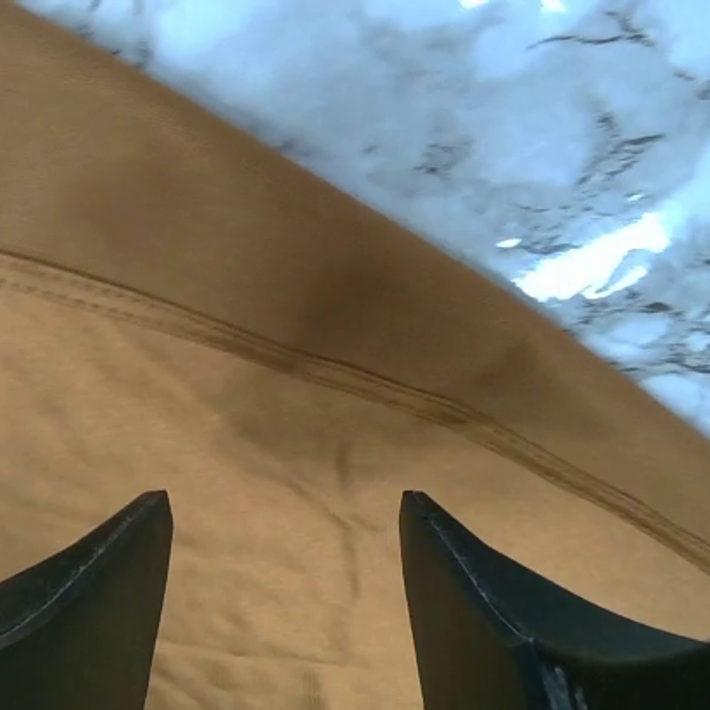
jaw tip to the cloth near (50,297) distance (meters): 0.074
